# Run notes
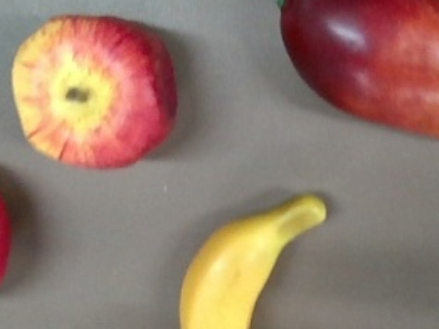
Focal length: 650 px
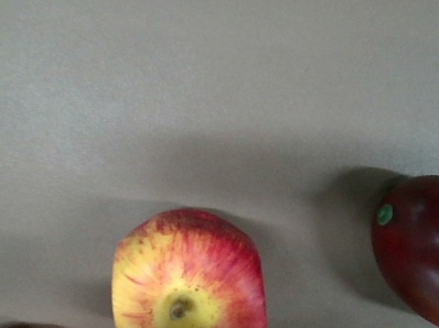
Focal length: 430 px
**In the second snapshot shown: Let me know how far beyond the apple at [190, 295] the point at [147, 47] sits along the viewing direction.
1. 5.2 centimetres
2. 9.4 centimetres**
1

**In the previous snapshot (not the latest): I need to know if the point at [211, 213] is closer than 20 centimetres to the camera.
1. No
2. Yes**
1

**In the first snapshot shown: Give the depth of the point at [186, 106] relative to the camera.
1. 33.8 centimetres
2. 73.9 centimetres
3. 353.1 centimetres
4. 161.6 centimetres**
1

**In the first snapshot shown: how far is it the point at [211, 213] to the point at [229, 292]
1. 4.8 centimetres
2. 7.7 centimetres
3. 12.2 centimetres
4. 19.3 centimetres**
1

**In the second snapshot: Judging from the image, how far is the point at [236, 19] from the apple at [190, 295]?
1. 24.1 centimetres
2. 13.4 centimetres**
2

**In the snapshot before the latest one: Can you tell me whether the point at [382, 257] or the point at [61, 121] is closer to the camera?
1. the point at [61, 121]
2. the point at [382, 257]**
1

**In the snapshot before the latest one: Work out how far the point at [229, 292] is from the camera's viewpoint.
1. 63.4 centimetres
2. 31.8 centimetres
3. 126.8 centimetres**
2

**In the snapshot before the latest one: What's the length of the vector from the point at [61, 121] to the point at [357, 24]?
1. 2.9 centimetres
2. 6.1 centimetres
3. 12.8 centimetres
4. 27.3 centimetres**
3

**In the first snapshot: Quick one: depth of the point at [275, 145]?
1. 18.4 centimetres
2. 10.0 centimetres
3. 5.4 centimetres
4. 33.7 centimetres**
4

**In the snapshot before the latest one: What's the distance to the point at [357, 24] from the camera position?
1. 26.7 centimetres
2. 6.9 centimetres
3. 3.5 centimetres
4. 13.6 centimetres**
1

